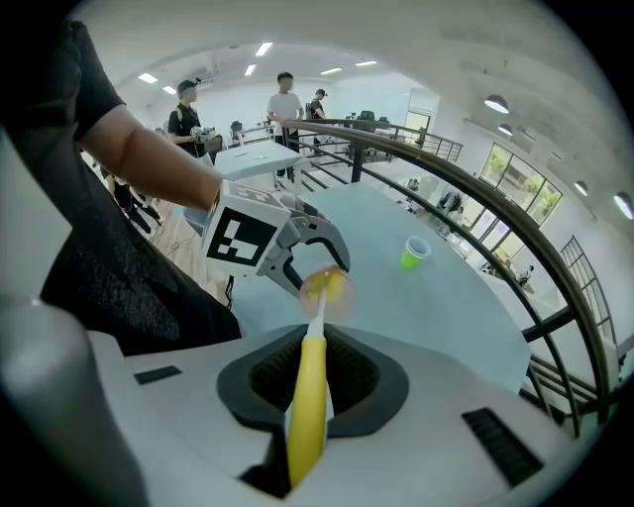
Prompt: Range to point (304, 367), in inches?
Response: Approximately 2.9 inches.

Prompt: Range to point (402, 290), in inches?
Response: Approximately 15.4 inches.

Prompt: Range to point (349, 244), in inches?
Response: Approximately 19.7 inches.

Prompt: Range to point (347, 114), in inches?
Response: Approximately 153.8 inches.

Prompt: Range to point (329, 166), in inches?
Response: Approximately 104.9 inches.

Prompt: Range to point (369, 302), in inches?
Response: Approximately 14.7 inches.

